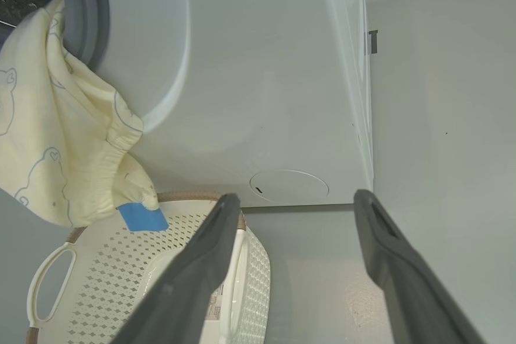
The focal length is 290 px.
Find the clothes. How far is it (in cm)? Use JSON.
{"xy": [52, 145], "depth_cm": 24.1}
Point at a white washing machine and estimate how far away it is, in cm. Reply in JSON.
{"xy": [263, 100], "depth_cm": 24.8}
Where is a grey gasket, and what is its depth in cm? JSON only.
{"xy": [90, 5], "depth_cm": 21.4}
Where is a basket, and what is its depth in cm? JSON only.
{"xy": [98, 305], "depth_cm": 42.1}
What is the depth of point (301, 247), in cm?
42.4
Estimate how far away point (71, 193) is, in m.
0.257
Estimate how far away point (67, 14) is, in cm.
22.1
